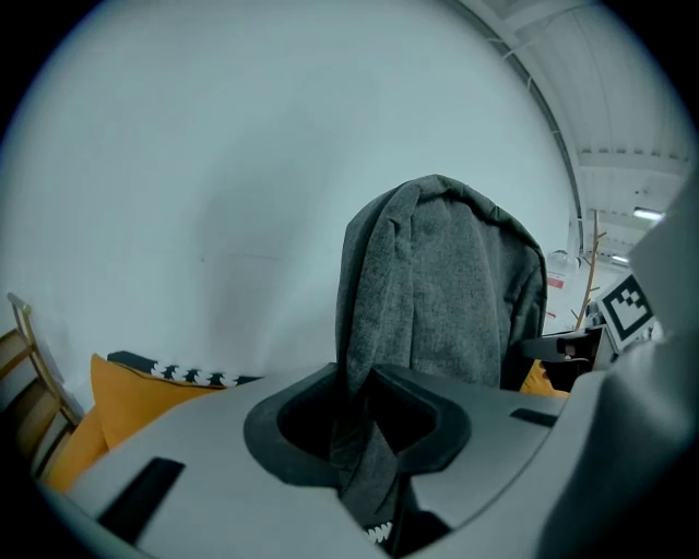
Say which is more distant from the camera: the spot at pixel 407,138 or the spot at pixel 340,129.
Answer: the spot at pixel 407,138
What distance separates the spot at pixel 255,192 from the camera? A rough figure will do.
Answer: roughly 0.27 metres
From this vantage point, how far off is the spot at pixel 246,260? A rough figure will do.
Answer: roughly 0.30 metres
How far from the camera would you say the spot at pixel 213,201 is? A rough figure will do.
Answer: roughly 0.25 metres
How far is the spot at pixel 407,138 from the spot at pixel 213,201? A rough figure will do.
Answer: roughly 0.47 metres
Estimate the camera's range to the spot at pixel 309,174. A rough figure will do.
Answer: roughly 0.30 metres
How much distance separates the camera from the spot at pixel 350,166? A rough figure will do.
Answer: roughly 0.31 metres
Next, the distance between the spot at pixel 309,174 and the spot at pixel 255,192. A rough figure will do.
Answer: roughly 0.11 metres
